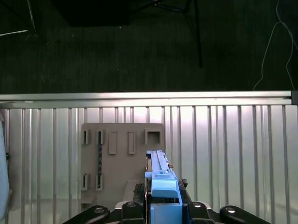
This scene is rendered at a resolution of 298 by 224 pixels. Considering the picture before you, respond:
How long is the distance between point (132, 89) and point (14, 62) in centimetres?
84.4

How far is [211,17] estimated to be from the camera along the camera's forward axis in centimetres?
131.7

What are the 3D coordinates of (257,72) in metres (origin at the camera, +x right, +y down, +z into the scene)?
(0.782, -0.300, 1.320)

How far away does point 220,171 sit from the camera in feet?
1.541

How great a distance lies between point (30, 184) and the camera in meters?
0.459

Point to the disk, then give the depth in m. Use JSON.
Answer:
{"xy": [159, 175], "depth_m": 0.142}

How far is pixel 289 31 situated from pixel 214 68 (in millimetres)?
639

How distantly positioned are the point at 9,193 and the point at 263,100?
673 millimetres

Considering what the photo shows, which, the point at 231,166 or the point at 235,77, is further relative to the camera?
the point at 235,77

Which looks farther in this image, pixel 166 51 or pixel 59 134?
pixel 166 51

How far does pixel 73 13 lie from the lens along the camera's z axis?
1170 millimetres

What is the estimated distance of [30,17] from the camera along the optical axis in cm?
122.4

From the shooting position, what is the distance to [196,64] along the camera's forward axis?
1.300 m

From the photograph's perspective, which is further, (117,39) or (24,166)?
(117,39)

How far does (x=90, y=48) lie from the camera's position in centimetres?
127.9

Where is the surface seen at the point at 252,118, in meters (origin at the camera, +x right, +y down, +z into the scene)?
(0.270, 0.011, 0.477)

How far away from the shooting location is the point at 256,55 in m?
1.324

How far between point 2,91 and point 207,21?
1520mm
